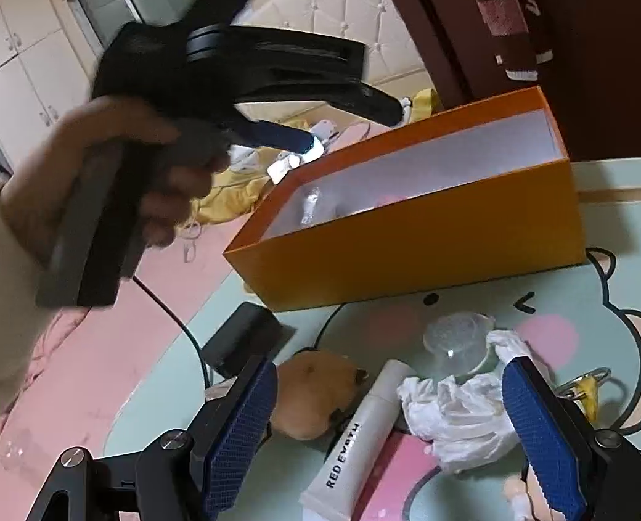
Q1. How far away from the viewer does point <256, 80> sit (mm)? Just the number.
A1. 161

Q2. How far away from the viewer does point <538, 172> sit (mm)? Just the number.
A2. 152

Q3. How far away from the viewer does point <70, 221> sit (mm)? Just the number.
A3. 143

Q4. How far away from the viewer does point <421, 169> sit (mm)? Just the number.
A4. 304

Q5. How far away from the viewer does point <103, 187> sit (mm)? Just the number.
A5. 151

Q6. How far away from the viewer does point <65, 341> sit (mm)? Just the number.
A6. 1194

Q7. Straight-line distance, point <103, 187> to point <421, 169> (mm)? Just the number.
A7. 243

